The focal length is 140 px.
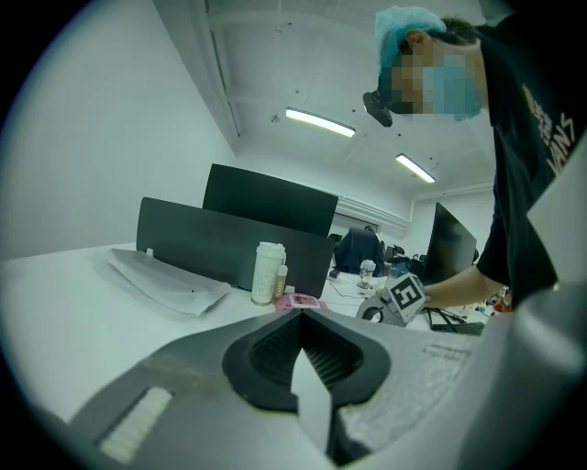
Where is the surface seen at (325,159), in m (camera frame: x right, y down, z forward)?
(0.687, -1.903, 3.019)

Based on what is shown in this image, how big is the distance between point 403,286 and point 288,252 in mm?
339

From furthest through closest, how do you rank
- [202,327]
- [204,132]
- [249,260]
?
[204,132], [249,260], [202,327]

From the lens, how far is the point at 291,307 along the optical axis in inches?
14.86

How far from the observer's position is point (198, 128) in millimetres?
1398

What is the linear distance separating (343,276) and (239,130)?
12.728 ft

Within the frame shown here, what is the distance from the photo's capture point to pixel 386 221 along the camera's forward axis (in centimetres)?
320.1

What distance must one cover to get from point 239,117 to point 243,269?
3.62m

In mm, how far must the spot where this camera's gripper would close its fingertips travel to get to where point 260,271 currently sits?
292

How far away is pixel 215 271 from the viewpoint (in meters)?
0.44

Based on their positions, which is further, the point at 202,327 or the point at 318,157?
the point at 318,157

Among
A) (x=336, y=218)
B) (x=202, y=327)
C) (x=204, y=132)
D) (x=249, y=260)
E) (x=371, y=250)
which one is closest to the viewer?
(x=202, y=327)

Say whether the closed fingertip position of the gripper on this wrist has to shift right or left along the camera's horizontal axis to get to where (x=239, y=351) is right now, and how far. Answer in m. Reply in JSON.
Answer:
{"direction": "left", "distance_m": 0.033}

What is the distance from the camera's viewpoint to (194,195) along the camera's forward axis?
1.76 meters

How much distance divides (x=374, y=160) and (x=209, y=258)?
3752 millimetres

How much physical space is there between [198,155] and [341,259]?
7.721 ft

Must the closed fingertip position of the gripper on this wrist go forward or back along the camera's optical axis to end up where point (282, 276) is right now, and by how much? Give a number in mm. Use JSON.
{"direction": "forward", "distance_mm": 275}

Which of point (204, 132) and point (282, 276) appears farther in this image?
point (204, 132)

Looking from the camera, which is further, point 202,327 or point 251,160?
point 251,160

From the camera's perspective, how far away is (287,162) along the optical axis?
294.8 centimetres

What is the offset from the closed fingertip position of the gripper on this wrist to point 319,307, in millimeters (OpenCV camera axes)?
(65, 163, 295)

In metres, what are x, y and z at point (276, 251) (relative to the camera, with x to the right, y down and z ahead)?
(-0.055, 0.038, 0.378)

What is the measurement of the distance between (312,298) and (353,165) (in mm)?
3597

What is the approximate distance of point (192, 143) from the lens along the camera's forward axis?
1386 mm

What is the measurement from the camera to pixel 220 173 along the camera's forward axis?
0.53 metres

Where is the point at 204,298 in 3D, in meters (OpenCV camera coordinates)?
(-0.211, 0.139, 0.269)

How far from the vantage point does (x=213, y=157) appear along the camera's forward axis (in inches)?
78.80
